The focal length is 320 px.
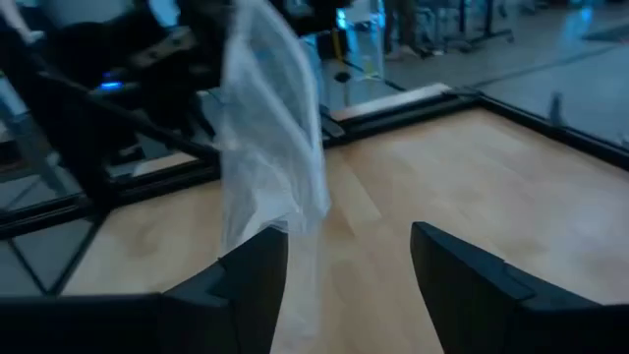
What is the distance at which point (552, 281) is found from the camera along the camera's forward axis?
0.933 ft

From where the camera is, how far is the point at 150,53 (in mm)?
239

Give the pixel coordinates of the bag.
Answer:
[270,147]

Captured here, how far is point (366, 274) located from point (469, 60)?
12.840ft

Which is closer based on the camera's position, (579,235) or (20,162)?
(579,235)

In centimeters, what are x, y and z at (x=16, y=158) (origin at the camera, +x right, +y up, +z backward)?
(-197.6, 12.8, -206.2)

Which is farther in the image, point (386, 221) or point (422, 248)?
point (386, 221)

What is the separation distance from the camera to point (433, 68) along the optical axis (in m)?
3.582

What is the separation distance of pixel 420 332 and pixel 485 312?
0.235 metres

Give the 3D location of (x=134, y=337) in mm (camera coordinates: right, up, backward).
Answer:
(-21, -18, -36)

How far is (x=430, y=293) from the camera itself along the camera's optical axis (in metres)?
0.089

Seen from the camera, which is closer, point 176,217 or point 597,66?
point 176,217

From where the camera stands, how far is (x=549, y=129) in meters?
0.480

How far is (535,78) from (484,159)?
2.991 m

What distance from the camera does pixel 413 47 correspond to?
14.416 feet

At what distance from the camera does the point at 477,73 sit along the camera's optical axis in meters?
3.181

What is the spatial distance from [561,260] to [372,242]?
183mm

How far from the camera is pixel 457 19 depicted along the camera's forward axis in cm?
432.3
